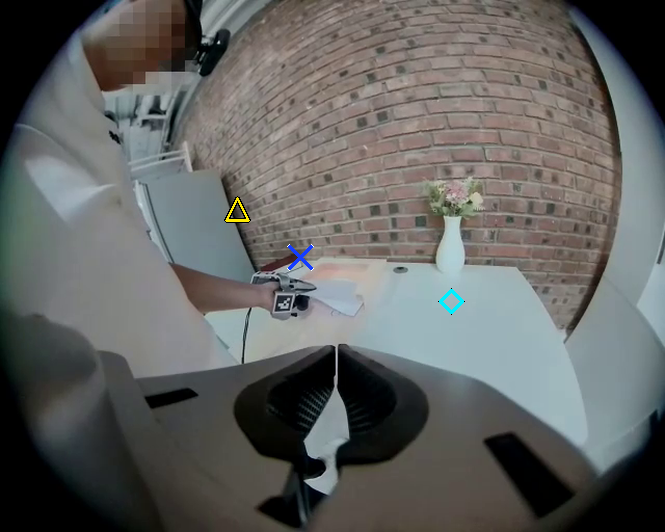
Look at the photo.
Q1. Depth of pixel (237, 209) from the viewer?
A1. Around 1.203 meters

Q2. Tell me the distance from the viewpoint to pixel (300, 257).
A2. Around 1.073 meters

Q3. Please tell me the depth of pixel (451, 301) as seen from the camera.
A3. Around 0.425 meters

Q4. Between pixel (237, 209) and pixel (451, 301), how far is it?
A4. Around 1.560 meters

